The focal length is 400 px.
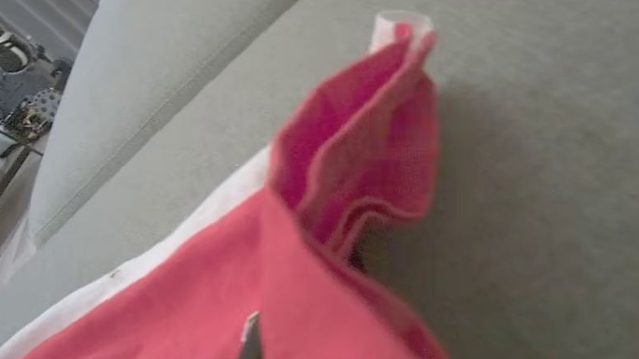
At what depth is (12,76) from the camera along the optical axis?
8.211 feet

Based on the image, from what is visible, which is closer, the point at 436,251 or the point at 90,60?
the point at 436,251

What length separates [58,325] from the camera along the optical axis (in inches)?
6.60

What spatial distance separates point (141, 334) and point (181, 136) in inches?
6.77

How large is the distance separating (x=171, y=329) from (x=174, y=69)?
431 mm

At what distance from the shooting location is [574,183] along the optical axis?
0.11m

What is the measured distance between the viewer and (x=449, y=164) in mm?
132

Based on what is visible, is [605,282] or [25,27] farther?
[25,27]

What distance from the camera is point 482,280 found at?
0.351ft

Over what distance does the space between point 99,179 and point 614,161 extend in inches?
21.46

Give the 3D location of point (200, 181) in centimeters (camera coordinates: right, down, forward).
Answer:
(-6.6, 0.1, 22.3)

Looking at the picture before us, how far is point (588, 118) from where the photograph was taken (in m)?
0.12

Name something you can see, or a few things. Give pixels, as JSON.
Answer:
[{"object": "shorts", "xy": [301, 286]}]

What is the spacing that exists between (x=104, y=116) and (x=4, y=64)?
2574 millimetres

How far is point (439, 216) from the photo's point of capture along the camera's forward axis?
0.12 meters

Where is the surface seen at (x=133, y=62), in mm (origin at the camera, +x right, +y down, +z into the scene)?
(-258, -162, 566)

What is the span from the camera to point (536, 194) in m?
0.11

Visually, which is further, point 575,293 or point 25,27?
point 25,27
